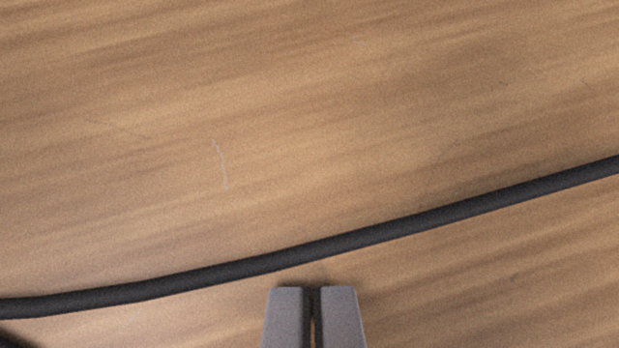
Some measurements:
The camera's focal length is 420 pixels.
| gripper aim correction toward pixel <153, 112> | left: 5.4 centimeters and up: 5.6 centimeters |
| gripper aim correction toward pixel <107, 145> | left: 6.8 centimeters and up: 4.6 centimeters |
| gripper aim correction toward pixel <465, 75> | right: 5.6 centimeters and up: 6.7 centimeters |
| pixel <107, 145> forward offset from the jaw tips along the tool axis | 2.3 centimeters |
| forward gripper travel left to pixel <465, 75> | 4.2 centimeters |
